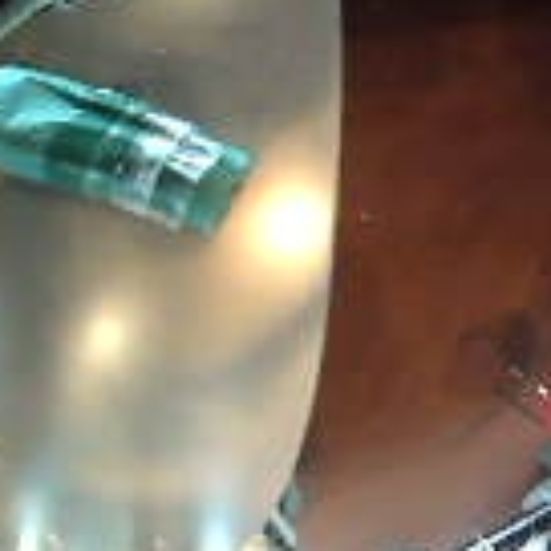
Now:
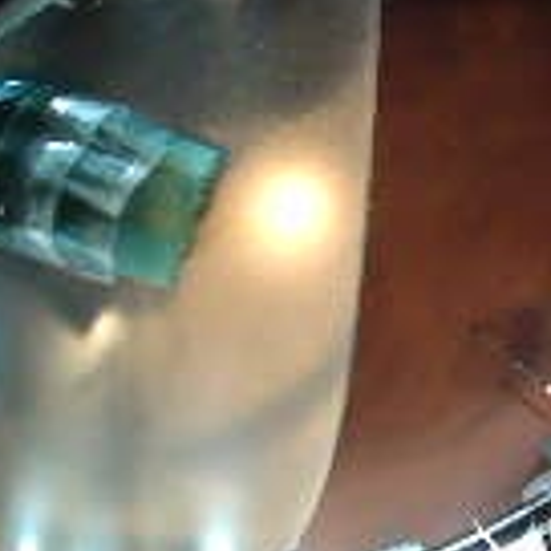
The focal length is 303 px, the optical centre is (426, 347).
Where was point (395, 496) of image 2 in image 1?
[394, 504]
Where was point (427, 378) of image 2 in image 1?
[423, 384]
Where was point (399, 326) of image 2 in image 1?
[394, 331]
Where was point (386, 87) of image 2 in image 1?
[377, 104]
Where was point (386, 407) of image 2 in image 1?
[383, 412]
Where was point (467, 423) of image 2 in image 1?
[464, 429]
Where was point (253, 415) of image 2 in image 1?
[254, 338]
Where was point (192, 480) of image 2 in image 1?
[200, 401]
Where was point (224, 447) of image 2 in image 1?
[230, 368]
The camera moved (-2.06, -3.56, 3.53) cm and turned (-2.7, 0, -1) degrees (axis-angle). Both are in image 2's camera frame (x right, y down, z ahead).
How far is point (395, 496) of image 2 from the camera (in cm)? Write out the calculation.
In image 1: (394, 504)
Lens distortion: too large to triangulate
Estimated depth ≈ 173.9 cm
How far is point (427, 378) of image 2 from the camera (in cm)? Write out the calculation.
In image 1: (423, 384)
Lens distortion: small
With the camera's turn undone = (423, 384) rotated by (2.7, 0, 1) degrees = (422, 370)
Disparity in y = 370 - 378 = -8 px, too small to triangulate
Estimated depth ≈ 125.0 cm
